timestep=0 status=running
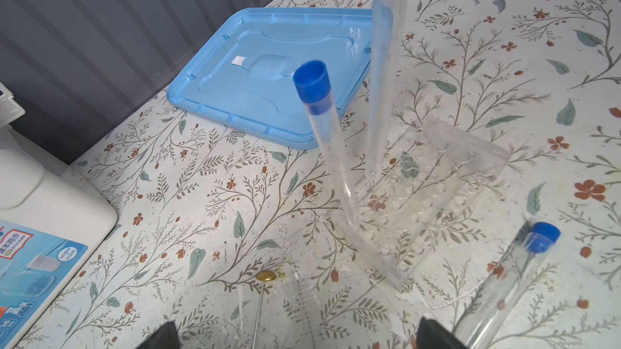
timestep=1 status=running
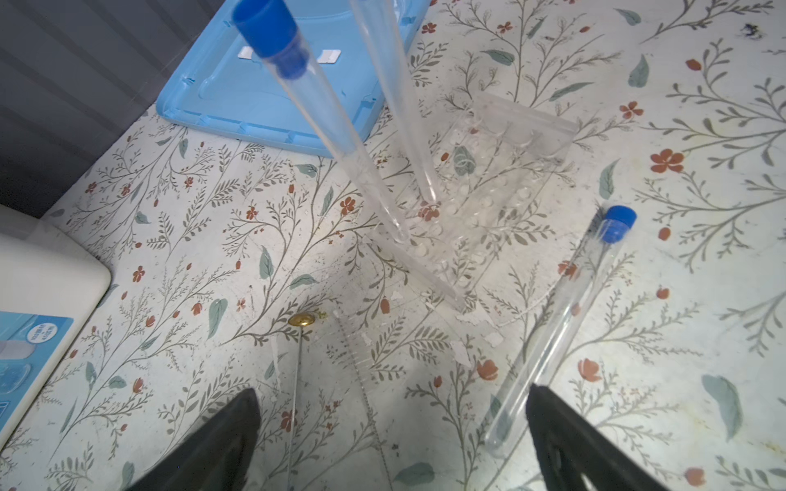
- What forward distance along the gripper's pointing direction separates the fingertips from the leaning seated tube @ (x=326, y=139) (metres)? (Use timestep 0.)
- That'd be 0.072 m.
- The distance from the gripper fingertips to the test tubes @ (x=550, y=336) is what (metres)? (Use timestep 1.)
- About 0.125 m from the test tubes @ (x=550, y=336).
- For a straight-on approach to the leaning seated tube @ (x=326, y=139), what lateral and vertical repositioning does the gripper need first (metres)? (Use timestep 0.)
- 0.017 m to the right and 0.053 m up, then it's aligned.
